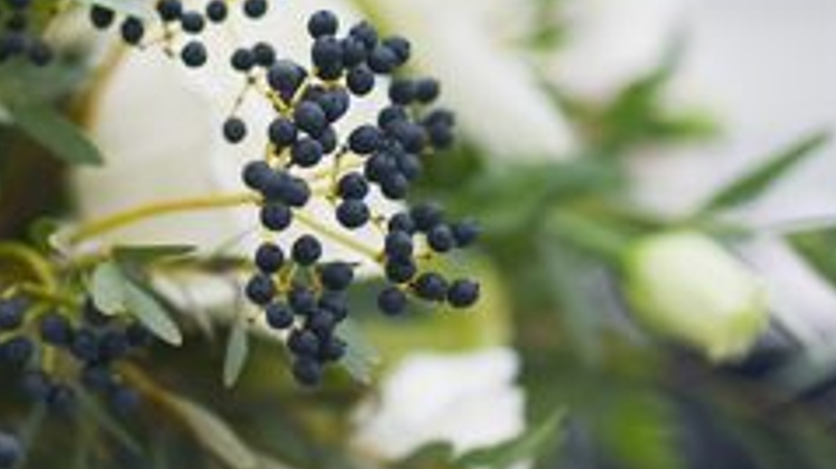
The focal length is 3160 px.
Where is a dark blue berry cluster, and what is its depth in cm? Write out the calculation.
Location: (348, 176)
Endpoints: (320, 379), (334, 12)
Apparent size = sqrt((334 - 320)^2 + (379 - 12)^2) = 367 px
True size: about 6.4 cm
Distance = focal length * true size / apparent size = 3160 * 6.4 / 367 = 55.1 cm
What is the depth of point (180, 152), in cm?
60.5
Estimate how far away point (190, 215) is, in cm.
59.0
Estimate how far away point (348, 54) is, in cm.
54.6
